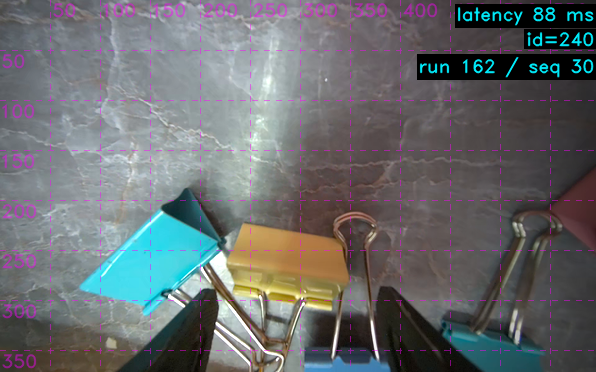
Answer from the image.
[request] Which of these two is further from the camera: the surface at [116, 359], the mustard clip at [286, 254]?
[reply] The surface at [116, 359]
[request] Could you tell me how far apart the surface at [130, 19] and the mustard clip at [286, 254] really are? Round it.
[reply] Around 5in
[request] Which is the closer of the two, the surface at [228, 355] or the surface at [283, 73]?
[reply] The surface at [283, 73]
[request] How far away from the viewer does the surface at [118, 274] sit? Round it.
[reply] Around 4in
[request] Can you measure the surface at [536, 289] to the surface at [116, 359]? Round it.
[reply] Around 9in
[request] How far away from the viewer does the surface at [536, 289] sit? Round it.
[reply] Around 4in
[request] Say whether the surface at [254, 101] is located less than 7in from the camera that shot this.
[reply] Yep
